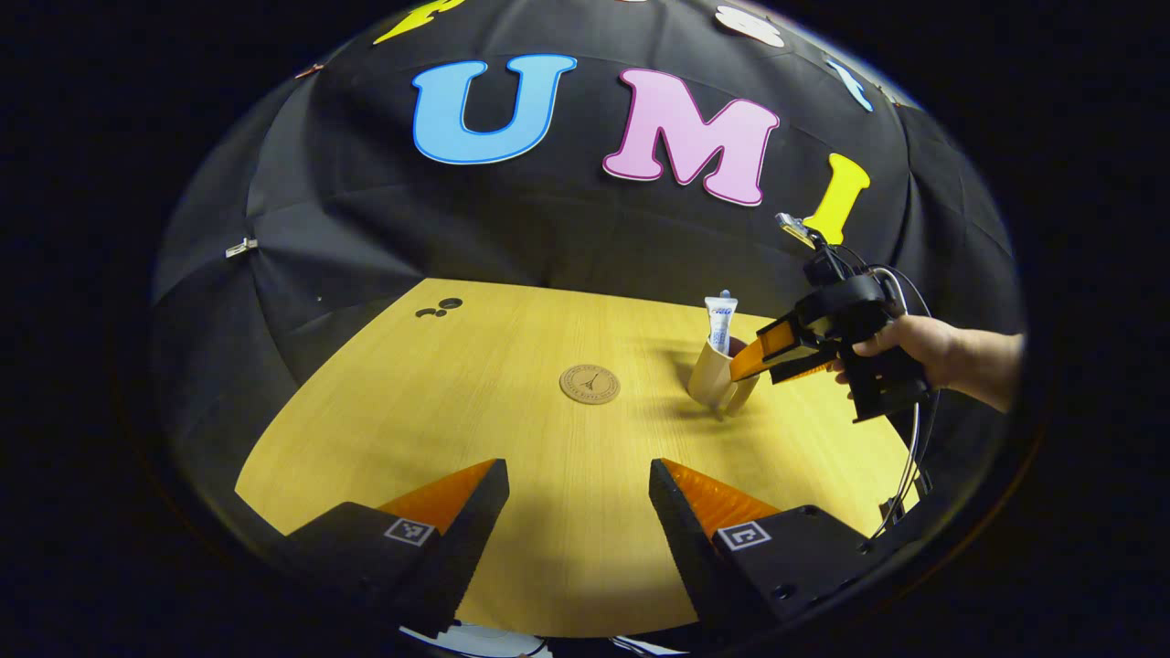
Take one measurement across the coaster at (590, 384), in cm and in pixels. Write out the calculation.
Real span ≈ 9.0 cm
Edges: (559, 384), (619, 384)
Apparent span = 619 − 559 = 60 px
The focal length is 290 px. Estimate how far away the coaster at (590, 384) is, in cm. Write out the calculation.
Depth = focal length × real span / apparent span = 290 × 9.0 / 60 = 43.5 cm
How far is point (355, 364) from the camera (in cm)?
37.6
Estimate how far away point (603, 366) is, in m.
0.473
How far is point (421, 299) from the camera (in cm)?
58.5
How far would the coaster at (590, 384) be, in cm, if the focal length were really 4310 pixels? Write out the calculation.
Depth = focal length × real span / apparent span = 4310 × 9.0 / 60 = 646.5 cm
